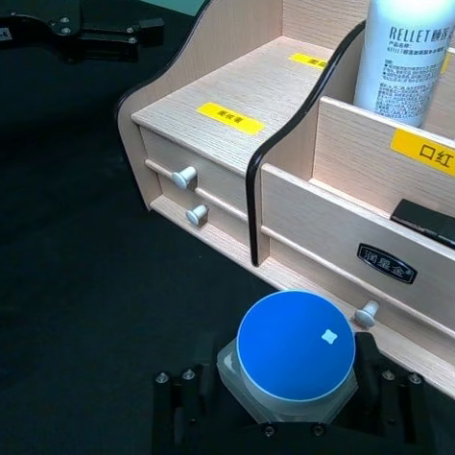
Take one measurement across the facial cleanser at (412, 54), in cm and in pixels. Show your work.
Actual size ≈ 4.2 cm
Edge pixels: (364, 42), (443, 62)
Size in the image = √((443 − 364)² + (62 − 42)²) = 81 px
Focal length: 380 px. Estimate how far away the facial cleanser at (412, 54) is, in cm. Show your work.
Depth = focal length × actual size ÷ size in the image = 380 × 4.2 ÷ 81 = 19.7 cm
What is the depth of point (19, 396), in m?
0.21
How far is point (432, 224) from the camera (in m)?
0.20
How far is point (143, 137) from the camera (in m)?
0.26
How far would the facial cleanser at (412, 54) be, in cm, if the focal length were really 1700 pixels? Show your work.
Depth = focal length × actual size ÷ size in the image = 1700 × 4.2 ÷ 81 = 88.1 cm
